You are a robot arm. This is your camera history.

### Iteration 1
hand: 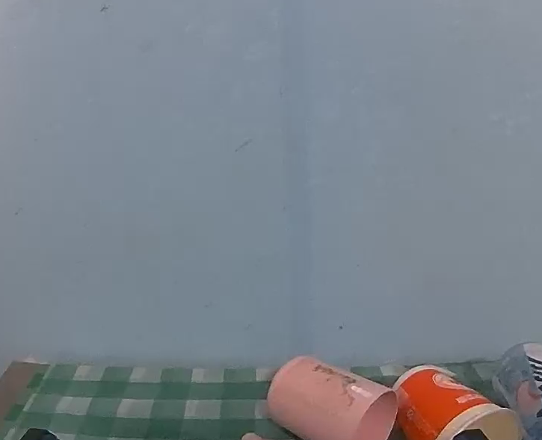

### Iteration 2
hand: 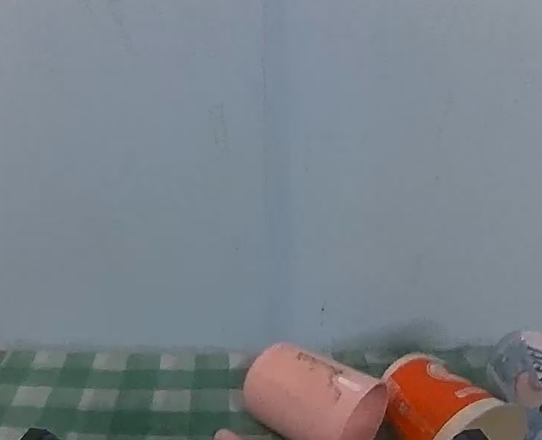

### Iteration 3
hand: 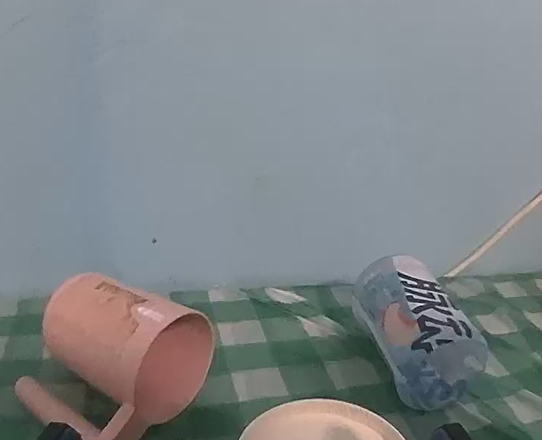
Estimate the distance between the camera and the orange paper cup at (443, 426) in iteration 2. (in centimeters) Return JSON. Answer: {"value_cm": 26.6}
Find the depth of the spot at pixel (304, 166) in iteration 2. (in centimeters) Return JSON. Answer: {"value_cm": 39.7}
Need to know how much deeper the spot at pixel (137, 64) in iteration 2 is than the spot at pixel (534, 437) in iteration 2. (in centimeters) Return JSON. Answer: {"value_cm": 7.2}
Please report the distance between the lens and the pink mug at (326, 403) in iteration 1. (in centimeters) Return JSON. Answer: {"value_cm": 33.8}
